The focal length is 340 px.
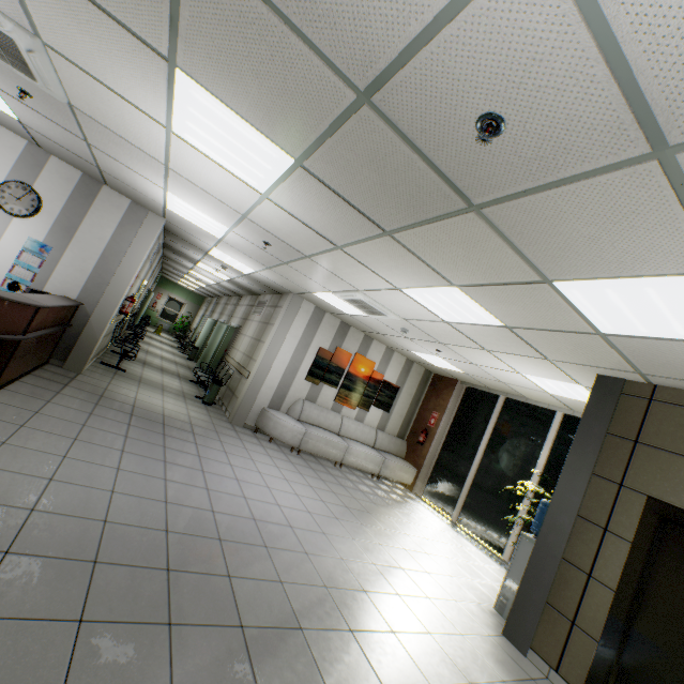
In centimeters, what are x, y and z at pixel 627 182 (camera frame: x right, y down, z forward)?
(138, -77, 166)

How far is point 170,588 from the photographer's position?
2.46 meters

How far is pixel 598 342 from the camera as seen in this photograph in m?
3.44

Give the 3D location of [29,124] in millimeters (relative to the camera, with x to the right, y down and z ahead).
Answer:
(-4378, -3041, 4795)

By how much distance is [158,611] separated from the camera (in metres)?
2.23

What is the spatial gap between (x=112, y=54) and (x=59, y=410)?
4.09m

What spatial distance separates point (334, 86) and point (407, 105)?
425mm

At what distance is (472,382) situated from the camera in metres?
8.96

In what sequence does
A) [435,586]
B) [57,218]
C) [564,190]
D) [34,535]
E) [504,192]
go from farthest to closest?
[57,218]
[435,586]
[34,535]
[504,192]
[564,190]

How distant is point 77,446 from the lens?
3.76 meters

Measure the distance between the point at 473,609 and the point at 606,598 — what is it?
150 centimetres

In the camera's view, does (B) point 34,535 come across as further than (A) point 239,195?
No

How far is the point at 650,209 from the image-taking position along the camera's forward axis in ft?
5.72

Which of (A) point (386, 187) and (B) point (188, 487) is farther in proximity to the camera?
(B) point (188, 487)

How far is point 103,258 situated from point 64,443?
3.94 m

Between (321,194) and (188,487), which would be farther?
(188,487)

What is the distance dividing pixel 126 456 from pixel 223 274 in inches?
276

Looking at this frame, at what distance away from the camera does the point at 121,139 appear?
3.87 m

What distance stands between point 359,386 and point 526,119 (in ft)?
25.8

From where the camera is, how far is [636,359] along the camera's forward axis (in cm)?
343

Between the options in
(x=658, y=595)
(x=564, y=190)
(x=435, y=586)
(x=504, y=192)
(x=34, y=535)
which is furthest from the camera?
(x=435, y=586)

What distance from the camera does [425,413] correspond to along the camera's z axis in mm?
9977

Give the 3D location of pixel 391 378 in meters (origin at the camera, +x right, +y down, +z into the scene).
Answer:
(1.39, 1.03, 9.66)
